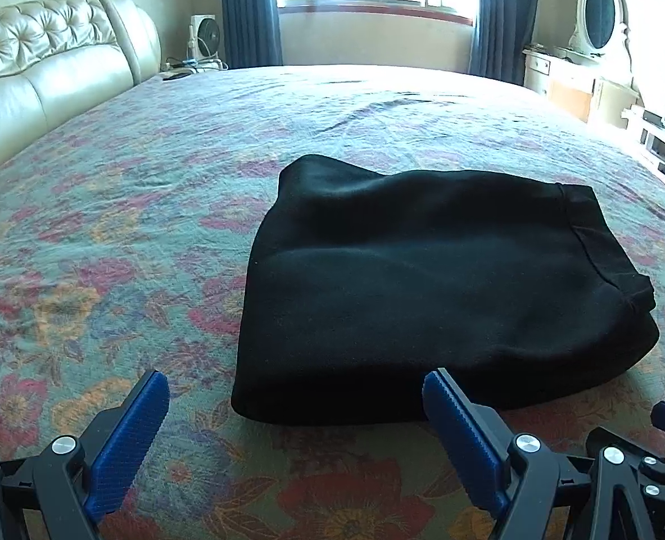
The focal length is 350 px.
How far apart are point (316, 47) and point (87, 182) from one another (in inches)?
118.71

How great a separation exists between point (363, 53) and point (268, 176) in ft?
9.924

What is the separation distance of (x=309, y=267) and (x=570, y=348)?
15.1 centimetres

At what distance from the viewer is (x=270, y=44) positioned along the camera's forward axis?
8.540 ft

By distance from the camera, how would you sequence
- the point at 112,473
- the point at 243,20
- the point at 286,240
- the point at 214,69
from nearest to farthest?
the point at 112,473 < the point at 286,240 < the point at 214,69 < the point at 243,20

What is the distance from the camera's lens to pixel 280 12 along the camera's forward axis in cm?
254.3

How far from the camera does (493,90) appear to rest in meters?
1.099

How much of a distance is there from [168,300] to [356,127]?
1.555 ft

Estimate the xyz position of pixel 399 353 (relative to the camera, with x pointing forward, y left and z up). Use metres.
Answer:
(0.146, -0.030, -0.036)

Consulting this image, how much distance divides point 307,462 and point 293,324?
0.078 meters

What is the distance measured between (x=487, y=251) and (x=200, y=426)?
210 millimetres

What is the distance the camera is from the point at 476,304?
175 mm

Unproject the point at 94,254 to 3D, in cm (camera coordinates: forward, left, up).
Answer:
(29.5, 24.5, 1.7)

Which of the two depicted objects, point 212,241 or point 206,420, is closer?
point 206,420

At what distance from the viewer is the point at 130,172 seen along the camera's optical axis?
45.9 centimetres

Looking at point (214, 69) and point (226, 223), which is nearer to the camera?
point (226, 223)

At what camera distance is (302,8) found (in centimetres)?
250.9

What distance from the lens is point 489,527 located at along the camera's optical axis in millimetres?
131

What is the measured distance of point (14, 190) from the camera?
0.457 metres

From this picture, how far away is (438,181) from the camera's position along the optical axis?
0.826 ft

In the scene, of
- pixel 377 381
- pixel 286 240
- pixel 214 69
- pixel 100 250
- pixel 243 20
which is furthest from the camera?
pixel 243 20

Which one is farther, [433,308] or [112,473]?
[433,308]

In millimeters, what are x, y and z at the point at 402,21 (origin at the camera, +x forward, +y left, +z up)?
(2516, -710, 2271)
